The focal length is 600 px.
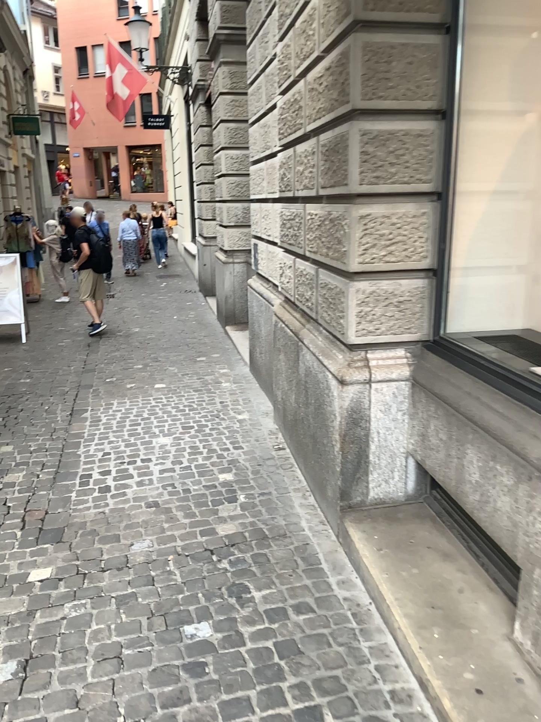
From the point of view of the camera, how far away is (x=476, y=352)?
2379 millimetres

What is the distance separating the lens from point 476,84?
8.21 feet

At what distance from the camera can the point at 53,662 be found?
2035 mm

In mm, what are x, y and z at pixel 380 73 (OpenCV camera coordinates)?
(447, -1125, 2410)

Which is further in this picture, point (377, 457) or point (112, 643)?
point (377, 457)

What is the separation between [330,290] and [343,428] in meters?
0.66

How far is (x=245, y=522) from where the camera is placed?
3.01 metres

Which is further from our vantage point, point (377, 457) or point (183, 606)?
point (377, 457)

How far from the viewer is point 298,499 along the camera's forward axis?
323cm

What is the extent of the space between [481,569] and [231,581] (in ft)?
3.27

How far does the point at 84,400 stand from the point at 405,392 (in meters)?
3.04

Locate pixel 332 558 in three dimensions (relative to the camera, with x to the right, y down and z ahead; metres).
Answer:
(0.28, 0.90, 2.62)

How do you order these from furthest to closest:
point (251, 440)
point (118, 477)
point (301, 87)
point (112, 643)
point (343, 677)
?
point (251, 440) > point (118, 477) > point (301, 87) > point (112, 643) > point (343, 677)

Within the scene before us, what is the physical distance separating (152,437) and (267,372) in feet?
3.23

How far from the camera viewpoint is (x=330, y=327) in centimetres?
294

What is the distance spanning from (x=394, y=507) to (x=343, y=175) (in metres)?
1.52

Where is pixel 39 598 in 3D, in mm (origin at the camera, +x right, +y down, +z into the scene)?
(-927, 987, 2414)

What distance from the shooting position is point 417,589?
2172 mm

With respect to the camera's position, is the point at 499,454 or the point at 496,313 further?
the point at 496,313

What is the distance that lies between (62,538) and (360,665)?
5.29ft

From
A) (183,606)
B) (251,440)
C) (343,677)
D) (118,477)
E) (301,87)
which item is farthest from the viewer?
(251,440)

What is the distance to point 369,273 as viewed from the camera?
8.48ft

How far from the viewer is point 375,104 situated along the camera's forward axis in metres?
2.43
